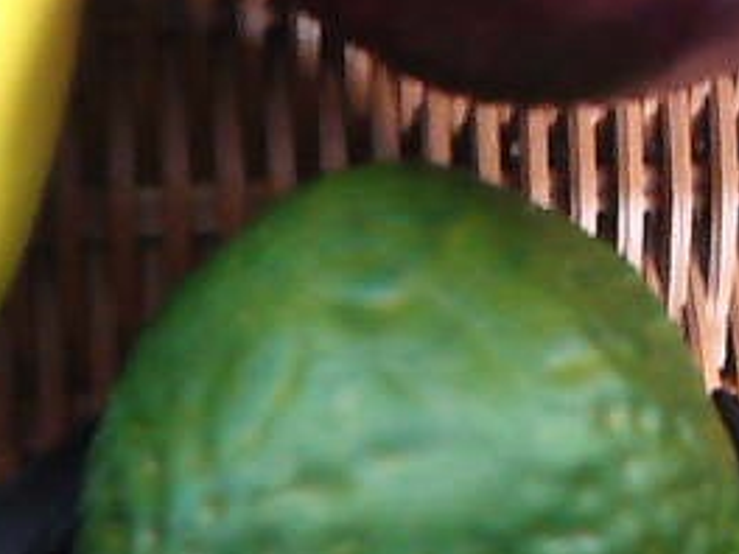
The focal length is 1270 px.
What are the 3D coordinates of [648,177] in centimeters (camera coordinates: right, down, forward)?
(3.1, -1.1, 14.0)

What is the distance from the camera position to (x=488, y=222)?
0.095 meters

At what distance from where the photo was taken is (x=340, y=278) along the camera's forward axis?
89 millimetres

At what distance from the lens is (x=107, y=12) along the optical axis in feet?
0.421

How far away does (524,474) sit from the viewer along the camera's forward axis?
81mm

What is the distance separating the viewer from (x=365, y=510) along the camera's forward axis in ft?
0.265

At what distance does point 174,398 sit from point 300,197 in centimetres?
2.0

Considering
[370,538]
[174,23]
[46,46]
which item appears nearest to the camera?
[370,538]

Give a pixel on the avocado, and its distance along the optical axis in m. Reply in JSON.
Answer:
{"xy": [426, 519], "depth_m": 0.080}

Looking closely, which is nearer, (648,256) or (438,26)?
(438,26)

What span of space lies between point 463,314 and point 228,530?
0.020 metres

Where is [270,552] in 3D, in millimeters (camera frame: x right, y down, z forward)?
(-6, 17, 81)

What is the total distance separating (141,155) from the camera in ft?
0.439

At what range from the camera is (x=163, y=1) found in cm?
12.9

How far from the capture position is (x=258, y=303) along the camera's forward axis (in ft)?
0.296

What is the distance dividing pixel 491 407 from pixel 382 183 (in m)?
0.023

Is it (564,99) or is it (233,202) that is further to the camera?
(233,202)

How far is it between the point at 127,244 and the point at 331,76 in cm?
2.8
